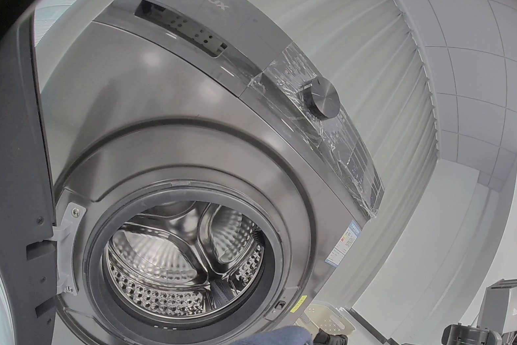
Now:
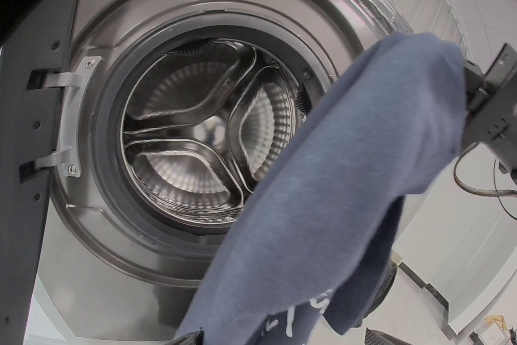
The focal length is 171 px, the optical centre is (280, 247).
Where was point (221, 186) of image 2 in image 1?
[189, 266]
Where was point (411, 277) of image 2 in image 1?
[371, 332]
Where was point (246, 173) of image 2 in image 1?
[213, 258]
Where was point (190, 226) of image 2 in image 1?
[159, 320]
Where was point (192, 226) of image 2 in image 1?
[161, 319]
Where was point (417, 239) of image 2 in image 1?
[377, 298]
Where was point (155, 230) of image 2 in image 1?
[133, 331]
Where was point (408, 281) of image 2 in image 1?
[369, 338]
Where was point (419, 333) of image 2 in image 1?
out of view
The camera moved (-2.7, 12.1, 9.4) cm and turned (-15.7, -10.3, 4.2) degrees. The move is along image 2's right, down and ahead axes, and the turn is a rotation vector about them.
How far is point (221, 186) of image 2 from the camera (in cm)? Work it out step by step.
Match in image 1: (189, 266)
Lens distortion: too large to triangulate
Depth ≈ 51.1 cm
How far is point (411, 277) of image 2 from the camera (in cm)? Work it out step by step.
Match in image 1: (371, 332)
Lens distortion: too large to triangulate
Depth ≈ 192.7 cm
